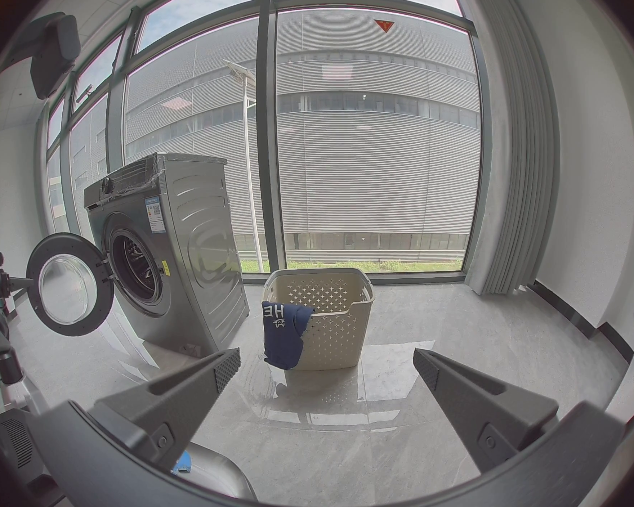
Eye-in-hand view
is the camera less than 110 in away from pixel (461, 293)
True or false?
true
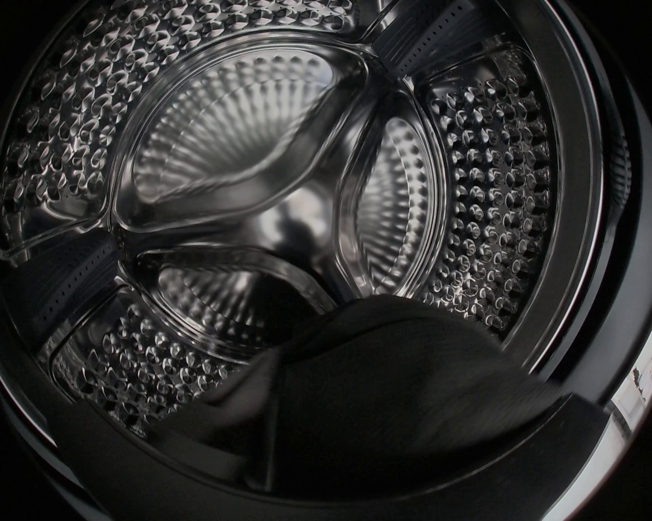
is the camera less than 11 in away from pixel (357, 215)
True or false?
true
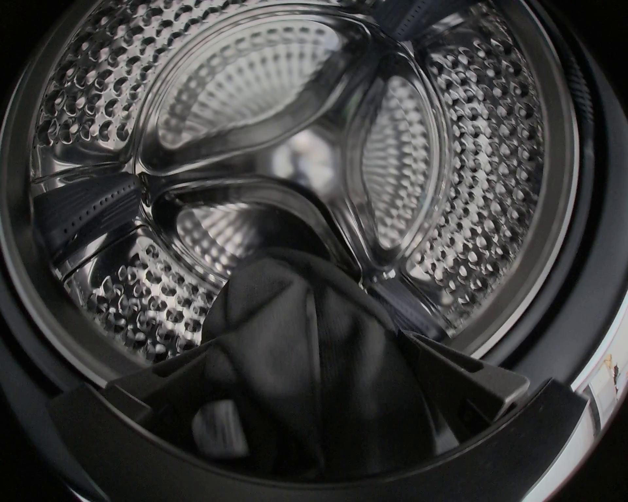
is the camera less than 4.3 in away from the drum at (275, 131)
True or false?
false
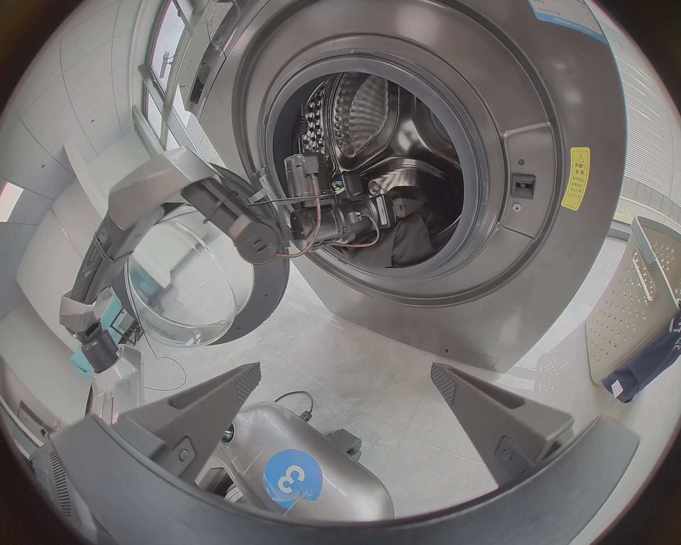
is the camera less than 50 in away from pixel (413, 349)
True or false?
true
